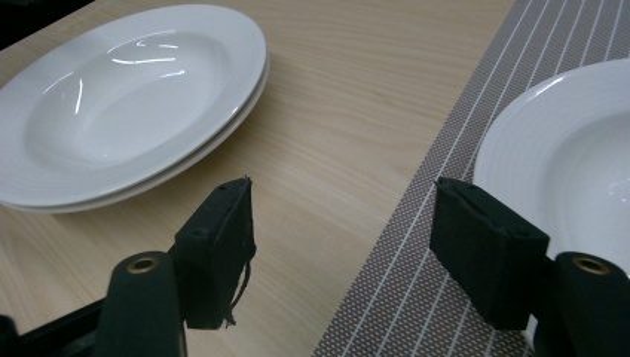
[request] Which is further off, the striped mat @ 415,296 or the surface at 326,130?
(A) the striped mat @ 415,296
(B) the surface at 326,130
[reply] (B)
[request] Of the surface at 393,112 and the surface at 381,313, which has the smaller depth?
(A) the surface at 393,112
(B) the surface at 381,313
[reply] (B)
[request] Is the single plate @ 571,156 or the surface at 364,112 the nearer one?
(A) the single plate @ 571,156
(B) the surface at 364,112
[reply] (A)
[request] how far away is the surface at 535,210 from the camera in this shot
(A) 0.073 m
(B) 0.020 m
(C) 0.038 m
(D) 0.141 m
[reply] (D)
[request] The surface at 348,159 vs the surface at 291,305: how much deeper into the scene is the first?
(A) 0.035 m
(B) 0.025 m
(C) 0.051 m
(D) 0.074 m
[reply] (C)
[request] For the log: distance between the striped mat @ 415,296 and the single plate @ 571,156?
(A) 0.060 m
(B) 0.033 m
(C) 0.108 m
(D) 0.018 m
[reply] (C)
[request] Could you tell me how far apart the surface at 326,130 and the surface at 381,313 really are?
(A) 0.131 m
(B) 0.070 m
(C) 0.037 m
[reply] (A)
